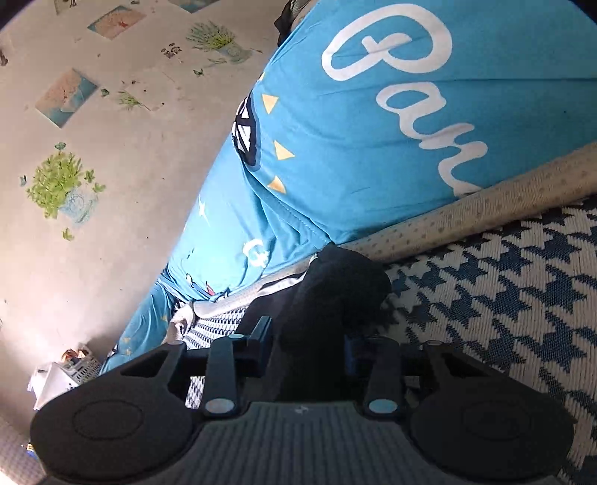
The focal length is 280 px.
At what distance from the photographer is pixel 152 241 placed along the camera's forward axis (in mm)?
1126

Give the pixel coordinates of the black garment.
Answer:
(336, 291)

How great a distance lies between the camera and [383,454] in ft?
0.135

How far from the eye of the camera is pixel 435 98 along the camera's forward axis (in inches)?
5.01

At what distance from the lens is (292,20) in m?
1.054

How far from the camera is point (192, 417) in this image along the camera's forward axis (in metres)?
0.051

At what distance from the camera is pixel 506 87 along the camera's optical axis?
0.308ft

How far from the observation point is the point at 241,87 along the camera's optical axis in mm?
1327

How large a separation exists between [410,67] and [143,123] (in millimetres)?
1425

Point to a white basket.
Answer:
(63, 373)

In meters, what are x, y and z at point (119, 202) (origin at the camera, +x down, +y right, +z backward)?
(-0.262, -0.834, -1.068)

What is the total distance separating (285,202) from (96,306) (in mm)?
1200

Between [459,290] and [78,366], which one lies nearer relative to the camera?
[459,290]

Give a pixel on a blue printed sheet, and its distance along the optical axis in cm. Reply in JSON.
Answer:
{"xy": [392, 123], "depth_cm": 15.5}

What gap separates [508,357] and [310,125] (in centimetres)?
19.5

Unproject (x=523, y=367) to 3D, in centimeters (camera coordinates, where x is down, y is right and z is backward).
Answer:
(4.0, 8.2, -7.2)

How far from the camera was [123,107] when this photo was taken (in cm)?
106.5

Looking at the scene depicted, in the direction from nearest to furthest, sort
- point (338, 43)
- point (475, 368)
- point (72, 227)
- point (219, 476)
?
1. point (219, 476)
2. point (475, 368)
3. point (338, 43)
4. point (72, 227)

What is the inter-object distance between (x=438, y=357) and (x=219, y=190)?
13.00 inches

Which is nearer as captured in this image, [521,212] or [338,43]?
[521,212]
